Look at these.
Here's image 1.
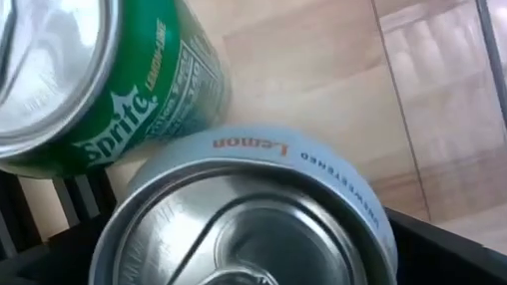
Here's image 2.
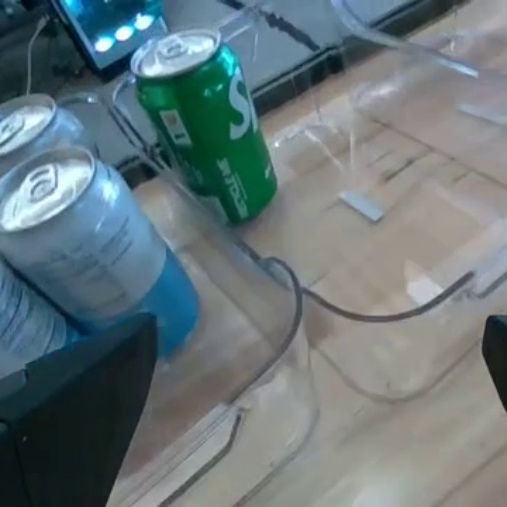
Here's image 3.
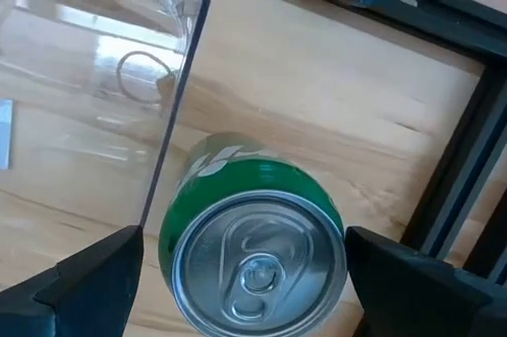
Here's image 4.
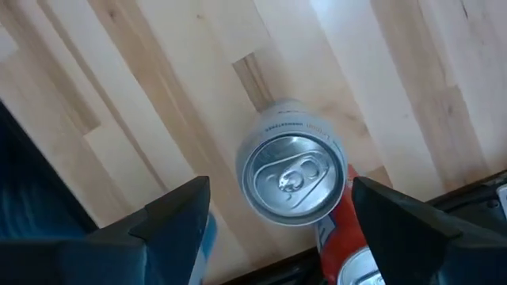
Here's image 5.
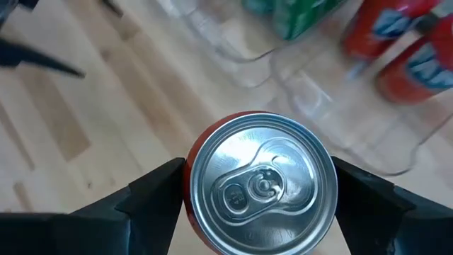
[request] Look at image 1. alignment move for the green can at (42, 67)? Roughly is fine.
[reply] left 0.04 meters / up 0.05 meters
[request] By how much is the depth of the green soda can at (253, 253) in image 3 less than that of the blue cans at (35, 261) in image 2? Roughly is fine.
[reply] 0.10 meters
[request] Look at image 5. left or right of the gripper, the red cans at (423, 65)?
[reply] right
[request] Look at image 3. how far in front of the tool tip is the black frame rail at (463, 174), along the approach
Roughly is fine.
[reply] 0.10 meters
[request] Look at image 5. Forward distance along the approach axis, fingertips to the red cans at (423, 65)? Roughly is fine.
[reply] 0.15 meters
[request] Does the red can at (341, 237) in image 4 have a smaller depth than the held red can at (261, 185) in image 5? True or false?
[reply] false
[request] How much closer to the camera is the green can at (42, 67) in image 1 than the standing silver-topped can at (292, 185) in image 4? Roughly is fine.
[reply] 0.07 meters
